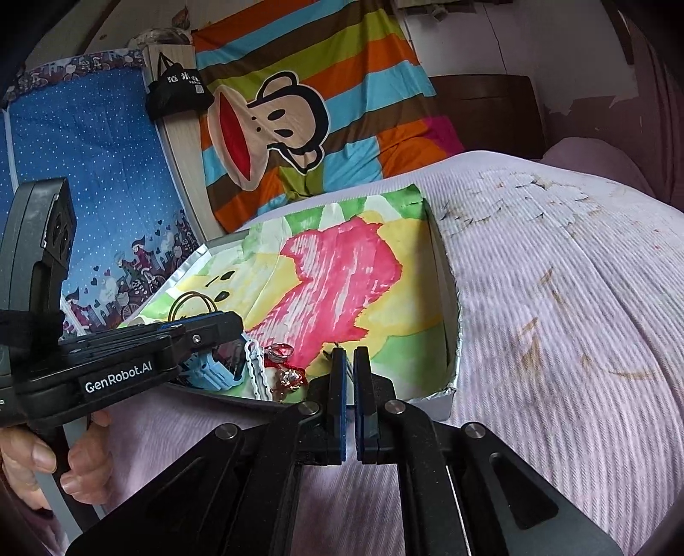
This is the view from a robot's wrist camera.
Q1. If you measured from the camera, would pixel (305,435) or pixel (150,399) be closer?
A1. pixel (305,435)

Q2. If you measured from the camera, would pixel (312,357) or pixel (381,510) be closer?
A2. pixel (381,510)

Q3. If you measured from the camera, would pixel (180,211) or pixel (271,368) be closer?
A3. pixel (271,368)

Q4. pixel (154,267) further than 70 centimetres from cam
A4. yes

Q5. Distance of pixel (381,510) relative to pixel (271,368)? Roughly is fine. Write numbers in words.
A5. thirteen centimetres

